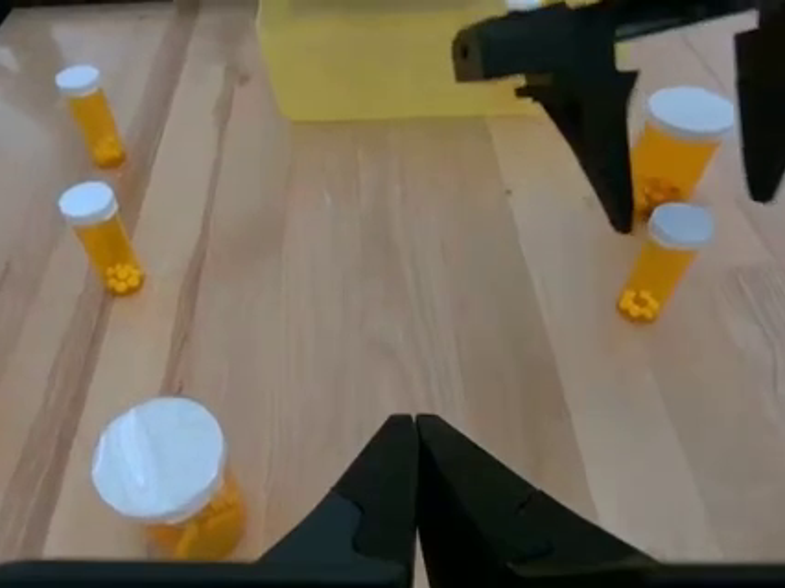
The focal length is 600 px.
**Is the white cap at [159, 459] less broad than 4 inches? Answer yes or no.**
yes

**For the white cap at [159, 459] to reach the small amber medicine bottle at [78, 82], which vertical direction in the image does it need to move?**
up

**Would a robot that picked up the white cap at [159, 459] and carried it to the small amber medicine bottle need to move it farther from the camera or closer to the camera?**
farther

